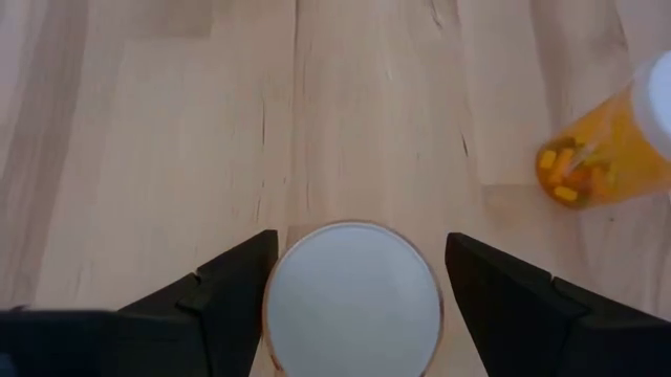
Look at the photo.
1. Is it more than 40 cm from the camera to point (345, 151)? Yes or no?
no
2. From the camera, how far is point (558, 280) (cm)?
It's roughly 7.3 cm from the lens.
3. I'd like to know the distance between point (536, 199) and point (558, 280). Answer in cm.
About 11.0 cm apart.
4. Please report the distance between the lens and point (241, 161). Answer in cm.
I'd estimate 17.3 cm.
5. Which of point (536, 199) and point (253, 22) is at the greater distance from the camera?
Farther: point (253, 22)
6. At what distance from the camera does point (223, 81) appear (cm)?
It's roughly 18.6 cm from the lens.
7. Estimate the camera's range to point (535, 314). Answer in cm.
6.7 cm, roughly.
